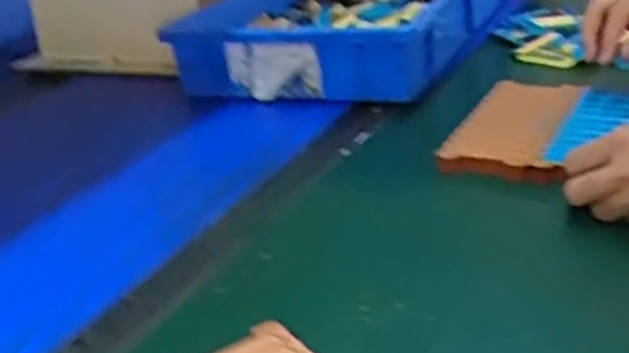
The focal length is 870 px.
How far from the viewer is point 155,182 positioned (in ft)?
2.72

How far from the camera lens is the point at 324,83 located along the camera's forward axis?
2.717 feet

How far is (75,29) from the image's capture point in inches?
40.84

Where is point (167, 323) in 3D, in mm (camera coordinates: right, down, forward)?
(-92, 92, 547)

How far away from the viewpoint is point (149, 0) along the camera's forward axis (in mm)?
981

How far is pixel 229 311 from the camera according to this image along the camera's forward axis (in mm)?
563

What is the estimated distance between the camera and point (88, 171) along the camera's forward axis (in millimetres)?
837

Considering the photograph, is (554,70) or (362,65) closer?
(362,65)

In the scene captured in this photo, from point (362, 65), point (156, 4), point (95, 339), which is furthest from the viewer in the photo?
point (156, 4)

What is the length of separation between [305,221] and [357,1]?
43.4 cm

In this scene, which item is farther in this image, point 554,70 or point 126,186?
point 554,70

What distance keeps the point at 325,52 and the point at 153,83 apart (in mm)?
239

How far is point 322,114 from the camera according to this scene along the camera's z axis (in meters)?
0.84

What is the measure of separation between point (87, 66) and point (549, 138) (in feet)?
1.86

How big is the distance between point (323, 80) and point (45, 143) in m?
0.29

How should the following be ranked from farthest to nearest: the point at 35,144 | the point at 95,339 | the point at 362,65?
1. the point at 35,144
2. the point at 362,65
3. the point at 95,339

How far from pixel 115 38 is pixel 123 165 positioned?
0.25 meters

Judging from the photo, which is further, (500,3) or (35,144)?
(500,3)

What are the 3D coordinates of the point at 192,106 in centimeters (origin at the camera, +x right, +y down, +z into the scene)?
(-12.3, -7.0, 87.0)

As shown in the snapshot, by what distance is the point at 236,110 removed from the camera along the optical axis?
858 mm

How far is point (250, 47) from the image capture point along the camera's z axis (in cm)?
83.4

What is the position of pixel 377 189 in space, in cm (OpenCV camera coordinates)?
(5.1, 1.0, 70.9)

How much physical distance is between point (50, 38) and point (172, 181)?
33.7 centimetres
